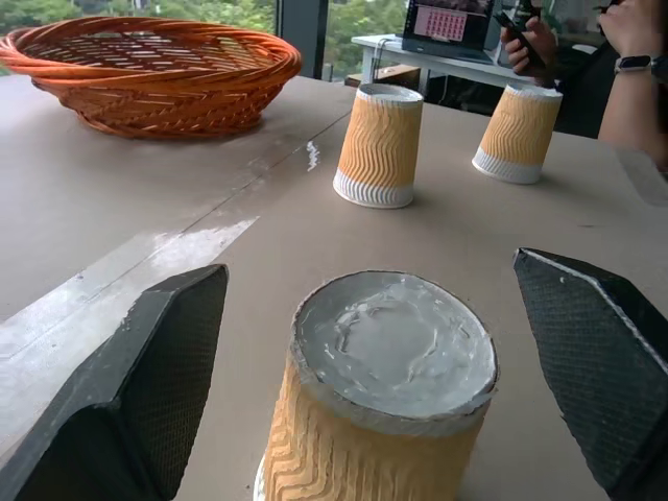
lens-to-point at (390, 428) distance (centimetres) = 9.0
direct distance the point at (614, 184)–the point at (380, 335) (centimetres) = 44.8
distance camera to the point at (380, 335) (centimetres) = 10.9
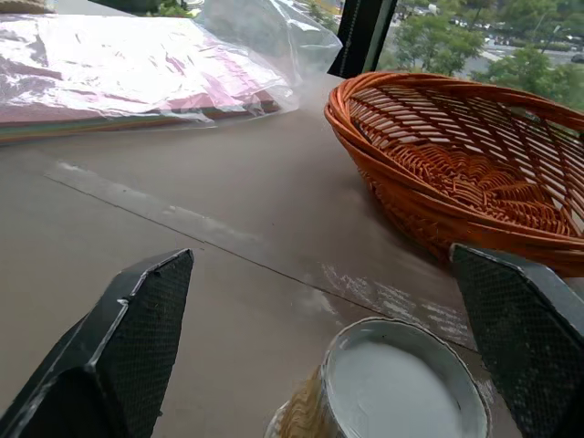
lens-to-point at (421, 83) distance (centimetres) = 34.9
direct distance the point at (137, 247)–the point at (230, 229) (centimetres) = 6.1
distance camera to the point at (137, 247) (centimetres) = 22.4
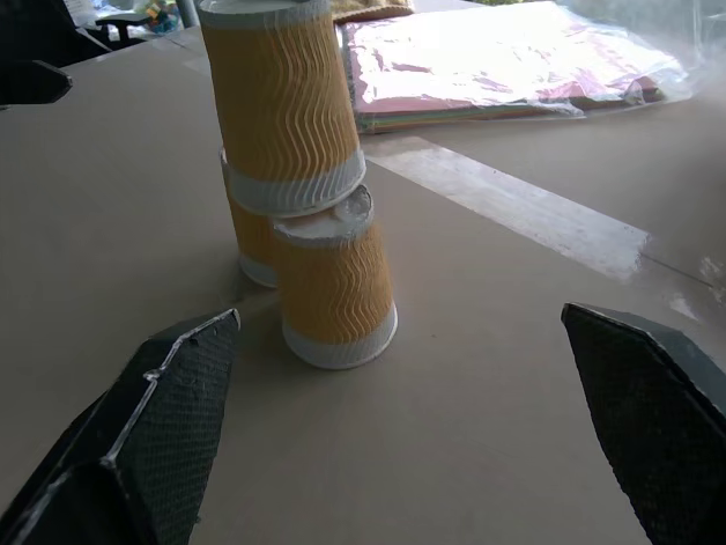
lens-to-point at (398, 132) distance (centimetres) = 41.1
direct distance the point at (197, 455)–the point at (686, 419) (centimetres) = 7.6
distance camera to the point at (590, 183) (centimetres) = 32.6
